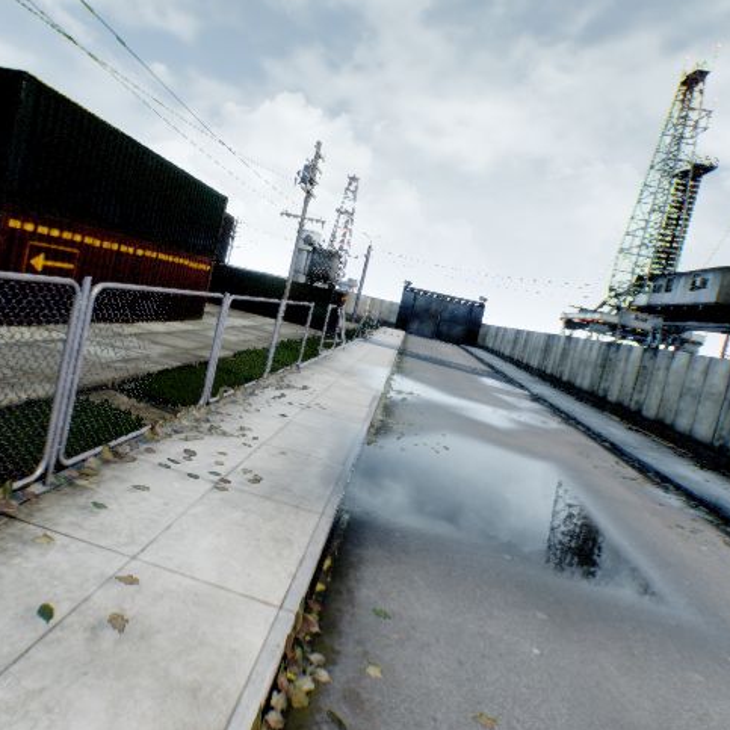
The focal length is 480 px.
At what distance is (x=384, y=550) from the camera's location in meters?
5.93

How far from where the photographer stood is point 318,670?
386cm

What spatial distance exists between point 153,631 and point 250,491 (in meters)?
2.57

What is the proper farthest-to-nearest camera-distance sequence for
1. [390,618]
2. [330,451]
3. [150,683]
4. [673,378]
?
[673,378] > [330,451] > [390,618] > [150,683]

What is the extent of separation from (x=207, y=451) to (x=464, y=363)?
3209cm

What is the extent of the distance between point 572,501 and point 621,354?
1716cm

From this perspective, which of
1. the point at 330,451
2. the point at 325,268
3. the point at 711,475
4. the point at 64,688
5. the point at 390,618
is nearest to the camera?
the point at 64,688

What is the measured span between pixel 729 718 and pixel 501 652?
196cm

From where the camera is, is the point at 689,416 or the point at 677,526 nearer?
the point at 677,526

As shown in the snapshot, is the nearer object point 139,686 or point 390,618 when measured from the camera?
point 139,686

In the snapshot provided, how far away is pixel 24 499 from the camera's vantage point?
4598 millimetres

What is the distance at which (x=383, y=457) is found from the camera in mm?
9460

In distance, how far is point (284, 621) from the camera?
13.0 feet

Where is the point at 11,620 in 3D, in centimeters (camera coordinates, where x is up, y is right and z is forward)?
(-170, -237, 323)

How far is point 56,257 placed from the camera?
495 inches

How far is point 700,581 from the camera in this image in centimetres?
752

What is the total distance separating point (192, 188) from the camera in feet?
61.1

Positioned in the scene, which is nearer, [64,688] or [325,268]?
[64,688]

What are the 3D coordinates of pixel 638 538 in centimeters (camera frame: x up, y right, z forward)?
(-283, 448, 861)

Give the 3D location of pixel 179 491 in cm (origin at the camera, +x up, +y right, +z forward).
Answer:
(-145, -215, 556)

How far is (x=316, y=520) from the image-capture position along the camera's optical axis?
577cm

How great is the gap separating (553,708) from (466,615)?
1059mm

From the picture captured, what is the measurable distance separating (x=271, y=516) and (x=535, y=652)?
114 inches
